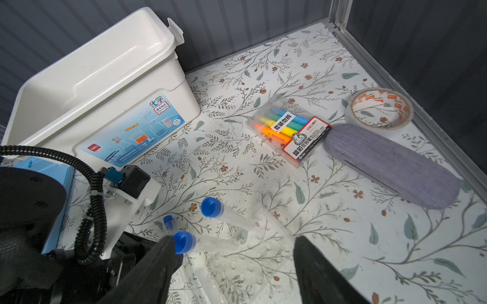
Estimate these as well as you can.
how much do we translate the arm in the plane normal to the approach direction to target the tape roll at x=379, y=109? right: 271 millimeters; up: 6 millimeters
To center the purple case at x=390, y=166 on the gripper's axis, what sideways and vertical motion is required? right: 216 millimeters; down: 38 millimeters
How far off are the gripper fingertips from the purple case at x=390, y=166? approx. 257 millimeters
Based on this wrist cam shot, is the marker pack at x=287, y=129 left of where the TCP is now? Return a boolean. false
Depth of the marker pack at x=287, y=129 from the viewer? approx. 327 millimeters
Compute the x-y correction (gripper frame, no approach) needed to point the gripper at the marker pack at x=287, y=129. right: 105 millimeters; down: 29 millimeters
